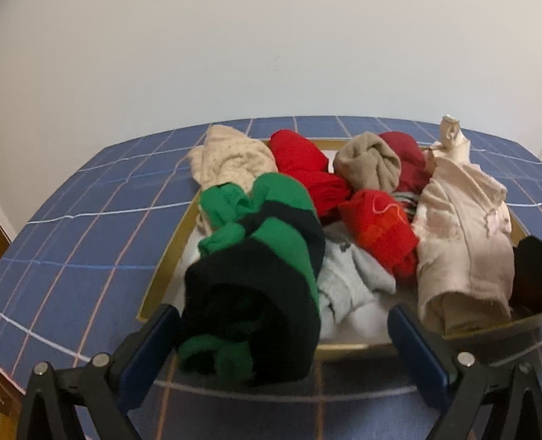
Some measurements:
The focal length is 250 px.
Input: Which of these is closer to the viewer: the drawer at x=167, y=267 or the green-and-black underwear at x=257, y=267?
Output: green-and-black underwear
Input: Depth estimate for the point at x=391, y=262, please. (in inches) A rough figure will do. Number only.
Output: 5
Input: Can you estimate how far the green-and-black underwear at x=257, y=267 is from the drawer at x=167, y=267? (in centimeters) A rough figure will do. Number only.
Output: 11
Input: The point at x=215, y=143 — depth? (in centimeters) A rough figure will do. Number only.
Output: 22
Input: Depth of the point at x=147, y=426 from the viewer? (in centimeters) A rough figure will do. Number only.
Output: 10
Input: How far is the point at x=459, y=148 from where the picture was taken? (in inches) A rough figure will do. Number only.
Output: 6
